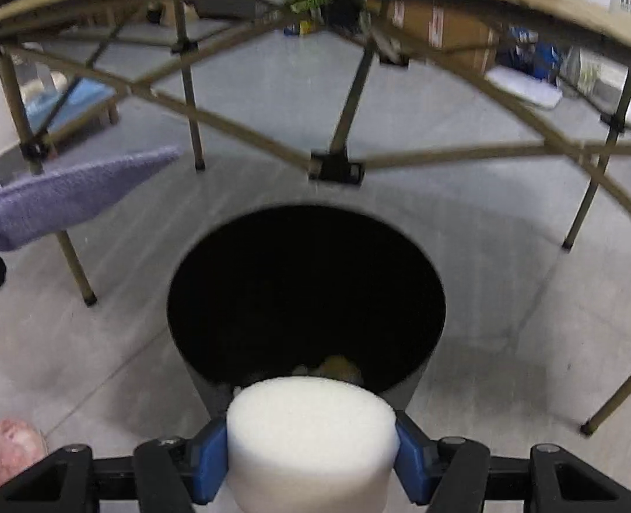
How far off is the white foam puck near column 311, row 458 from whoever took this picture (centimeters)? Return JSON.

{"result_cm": 10.0}

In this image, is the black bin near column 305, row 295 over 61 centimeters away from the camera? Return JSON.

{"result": false}

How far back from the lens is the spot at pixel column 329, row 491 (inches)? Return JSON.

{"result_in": 3.8}

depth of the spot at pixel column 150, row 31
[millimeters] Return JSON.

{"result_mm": 2248}

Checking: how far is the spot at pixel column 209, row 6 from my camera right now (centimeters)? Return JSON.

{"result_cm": 224.8}

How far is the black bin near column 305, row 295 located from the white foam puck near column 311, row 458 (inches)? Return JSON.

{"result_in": 15.0}

